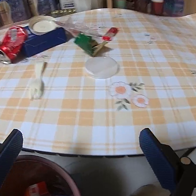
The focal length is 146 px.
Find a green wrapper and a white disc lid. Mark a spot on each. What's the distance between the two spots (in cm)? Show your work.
Green wrapper: pixel (87, 45), depth ≈ 27.1 cm
White disc lid: pixel (101, 67), depth ≈ 27.0 cm
Gap across the image ≈ 5.2 cm
Depth gap = 27.1 - 27.0 = 0.1 cm
Distance = sqrt(gap across the image^2 + depth gap^2) = sqrt(5.2^2 + 0.1^2) = 5.2 cm
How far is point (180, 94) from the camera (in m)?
0.209
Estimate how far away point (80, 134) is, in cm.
18.3
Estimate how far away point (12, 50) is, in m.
0.310
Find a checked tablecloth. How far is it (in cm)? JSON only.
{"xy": [163, 125], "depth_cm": 17.5}
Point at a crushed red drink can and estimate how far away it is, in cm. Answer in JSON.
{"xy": [11, 45], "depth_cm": 30.8}
